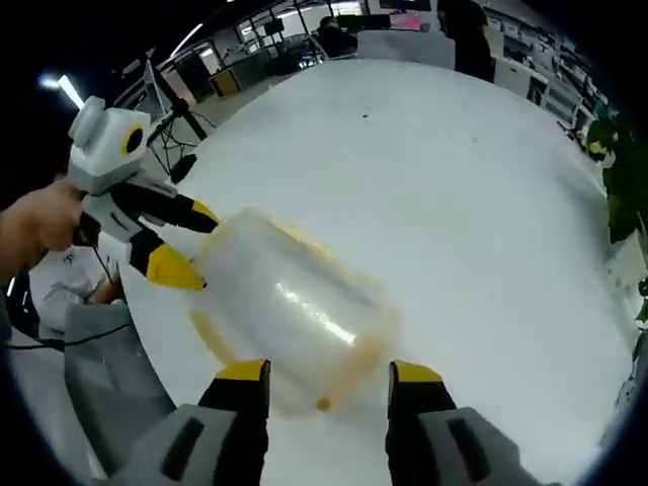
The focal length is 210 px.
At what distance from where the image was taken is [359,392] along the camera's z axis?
16.4 centimetres

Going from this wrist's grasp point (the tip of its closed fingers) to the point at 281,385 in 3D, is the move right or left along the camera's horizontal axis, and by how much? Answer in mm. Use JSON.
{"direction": "left", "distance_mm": 54}

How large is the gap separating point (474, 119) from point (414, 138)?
0.581ft

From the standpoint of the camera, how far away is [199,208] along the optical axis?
18.9 cm

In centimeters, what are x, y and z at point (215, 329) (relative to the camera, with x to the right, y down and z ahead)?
(-13.5, 8.8, 22.7)

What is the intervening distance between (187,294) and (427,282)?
31.0 centimetres

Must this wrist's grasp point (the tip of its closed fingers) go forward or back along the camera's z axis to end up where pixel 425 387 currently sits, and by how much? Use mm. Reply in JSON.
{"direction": "back", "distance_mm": 57}

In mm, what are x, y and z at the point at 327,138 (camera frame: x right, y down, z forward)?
(4, -211, 334)

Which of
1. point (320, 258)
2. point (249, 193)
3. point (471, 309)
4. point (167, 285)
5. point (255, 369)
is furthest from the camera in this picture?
point (249, 193)

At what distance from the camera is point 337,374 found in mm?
176

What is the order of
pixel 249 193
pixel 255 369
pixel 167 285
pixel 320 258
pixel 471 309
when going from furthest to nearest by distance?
1. pixel 249 193
2. pixel 320 258
3. pixel 471 309
4. pixel 167 285
5. pixel 255 369

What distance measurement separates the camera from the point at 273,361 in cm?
19.5

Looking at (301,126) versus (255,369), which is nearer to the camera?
(255,369)

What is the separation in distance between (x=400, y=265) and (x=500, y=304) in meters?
0.119

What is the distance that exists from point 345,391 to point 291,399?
0.055 m

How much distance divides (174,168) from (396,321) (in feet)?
2.033

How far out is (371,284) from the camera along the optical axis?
207 mm

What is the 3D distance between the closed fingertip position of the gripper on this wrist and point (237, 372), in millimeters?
69

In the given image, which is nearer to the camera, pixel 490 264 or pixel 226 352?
pixel 490 264

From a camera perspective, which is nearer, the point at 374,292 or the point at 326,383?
the point at 326,383

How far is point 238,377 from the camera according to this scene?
7.9 centimetres

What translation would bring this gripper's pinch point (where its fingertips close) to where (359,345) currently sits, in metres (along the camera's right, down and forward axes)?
(0.021, 0.026, 0.056)

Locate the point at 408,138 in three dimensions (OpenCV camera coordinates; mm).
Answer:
(136, -195, 289)

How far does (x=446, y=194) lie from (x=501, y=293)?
0.447 feet

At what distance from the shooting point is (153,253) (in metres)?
0.116

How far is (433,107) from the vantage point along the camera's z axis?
32.1 centimetres

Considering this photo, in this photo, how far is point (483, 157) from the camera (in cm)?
23.9
